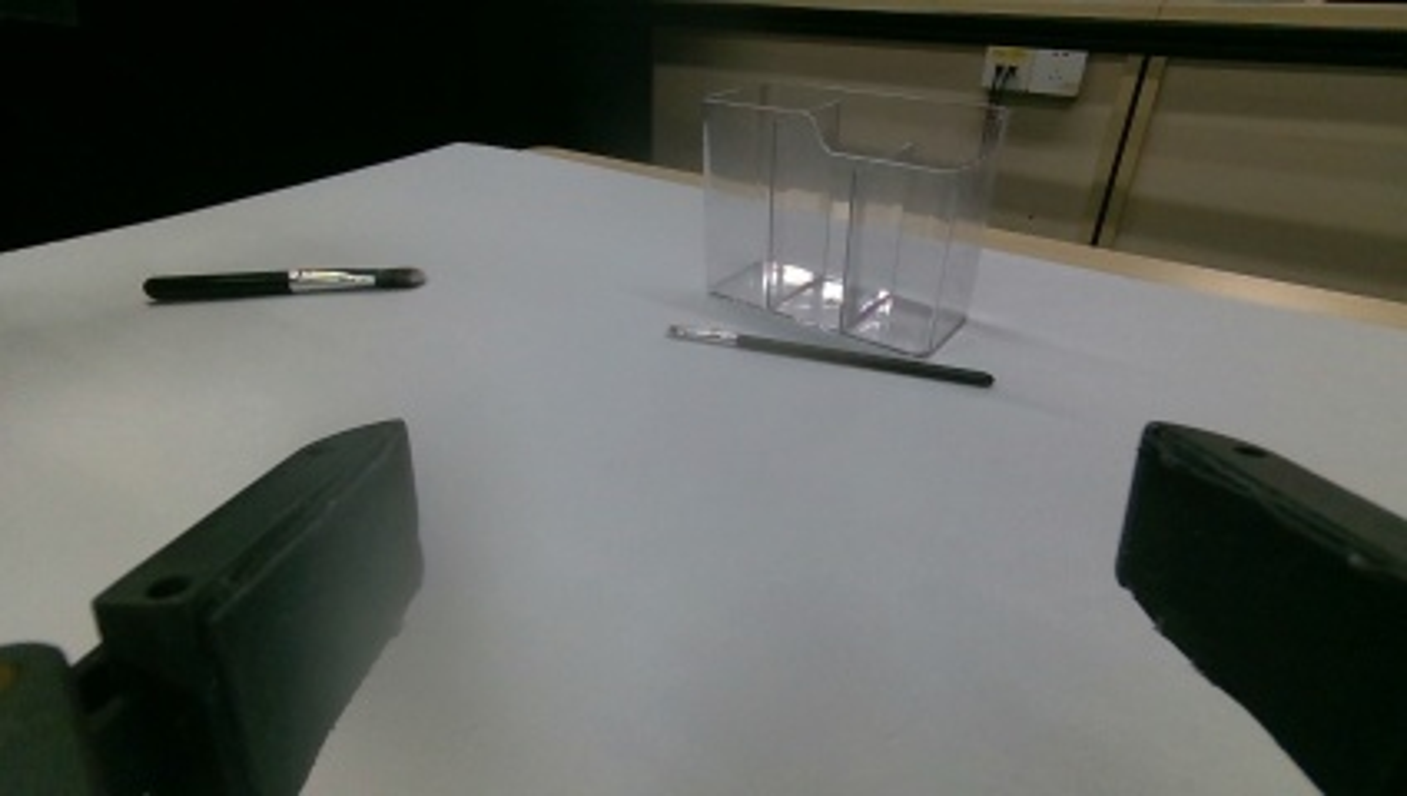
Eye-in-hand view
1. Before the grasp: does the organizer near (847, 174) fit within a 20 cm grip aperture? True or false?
True
